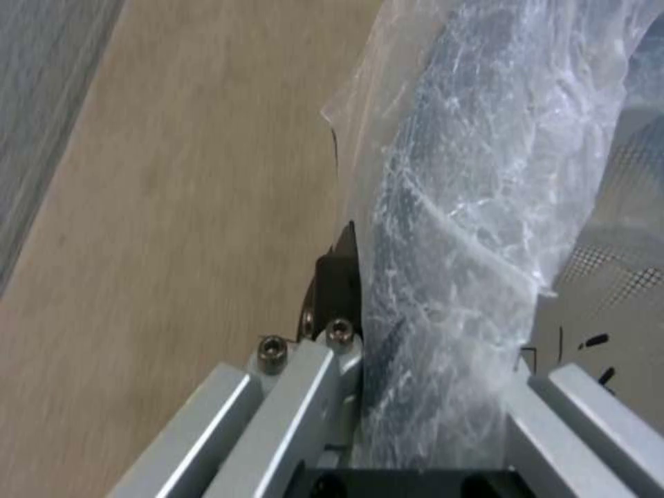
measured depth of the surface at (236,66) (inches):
20.8
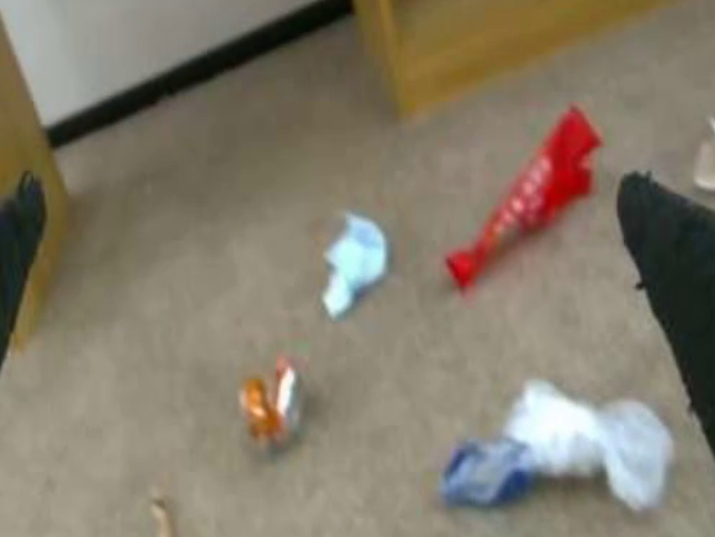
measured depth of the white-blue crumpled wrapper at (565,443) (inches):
23.3
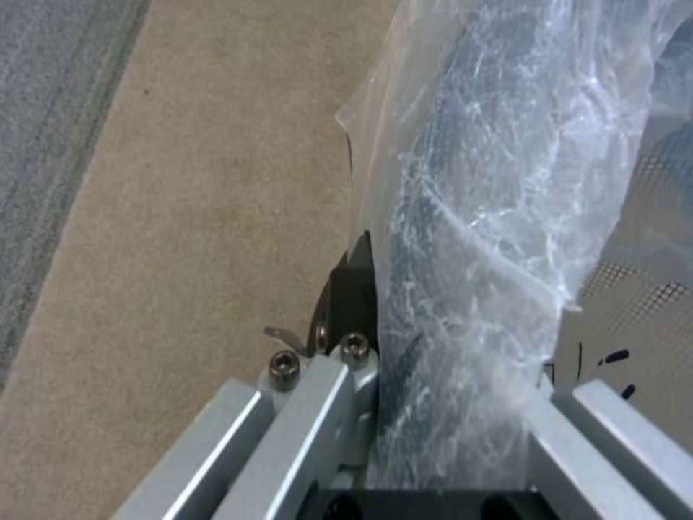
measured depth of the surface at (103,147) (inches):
18.3
